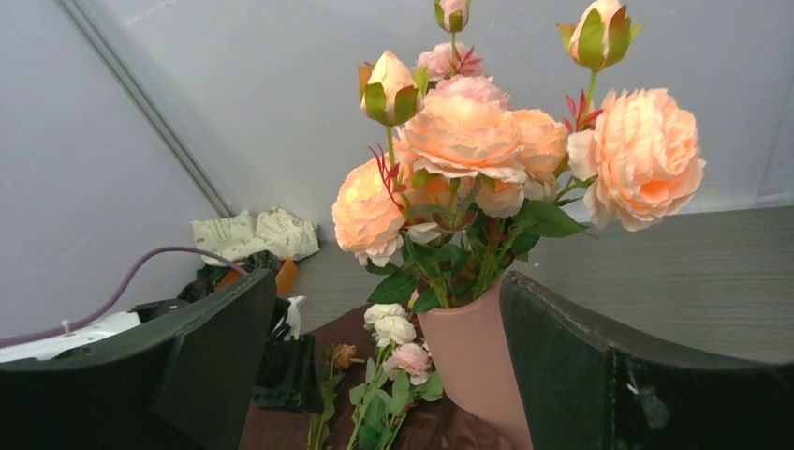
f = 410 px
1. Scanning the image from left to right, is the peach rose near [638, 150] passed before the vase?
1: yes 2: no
2: no
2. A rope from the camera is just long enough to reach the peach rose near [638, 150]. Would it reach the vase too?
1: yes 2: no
2: no
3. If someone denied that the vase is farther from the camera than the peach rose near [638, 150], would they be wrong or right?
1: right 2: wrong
2: wrong
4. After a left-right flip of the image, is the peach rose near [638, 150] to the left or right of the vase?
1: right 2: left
2: left
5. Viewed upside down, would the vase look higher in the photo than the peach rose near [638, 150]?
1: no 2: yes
2: yes
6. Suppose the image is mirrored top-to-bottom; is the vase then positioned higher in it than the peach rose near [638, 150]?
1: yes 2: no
1: yes
